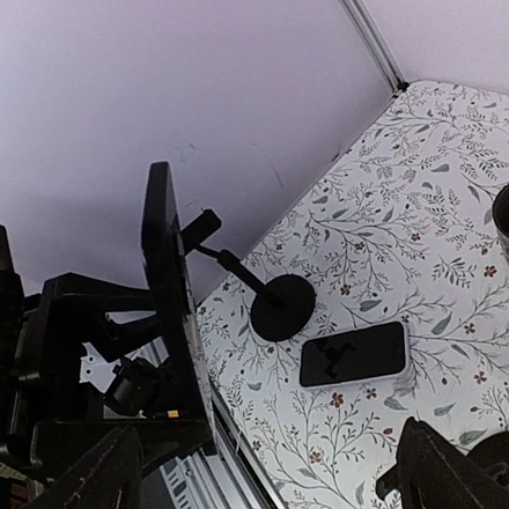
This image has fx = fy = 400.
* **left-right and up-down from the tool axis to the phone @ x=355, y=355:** right 11.6 centimetres; down 23.7 centimetres
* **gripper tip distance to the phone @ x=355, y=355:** 40.5 centimetres
